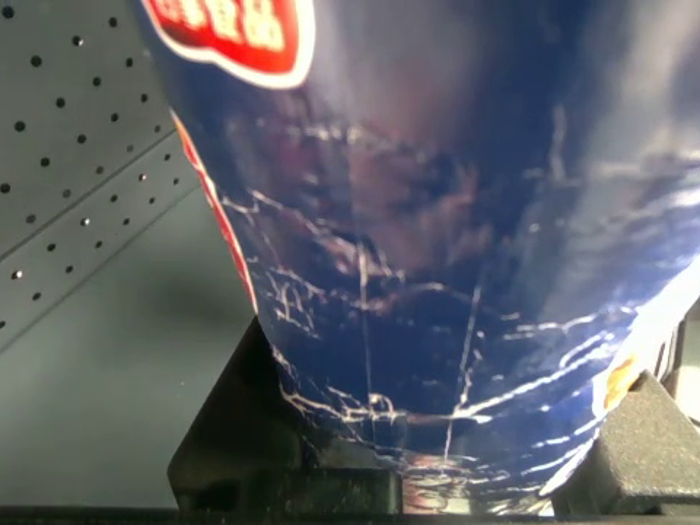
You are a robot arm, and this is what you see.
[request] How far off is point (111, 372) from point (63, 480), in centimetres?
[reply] 6.2 cm
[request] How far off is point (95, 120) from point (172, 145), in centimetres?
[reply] 6.3 cm
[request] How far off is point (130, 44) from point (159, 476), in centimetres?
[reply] 25.4 cm
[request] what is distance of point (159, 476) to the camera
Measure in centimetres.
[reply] 26.1 cm
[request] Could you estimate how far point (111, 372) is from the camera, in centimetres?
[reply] 29.9 cm
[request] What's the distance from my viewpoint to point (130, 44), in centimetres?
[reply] 30.2 cm
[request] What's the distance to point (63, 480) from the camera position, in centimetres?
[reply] 26.0 cm
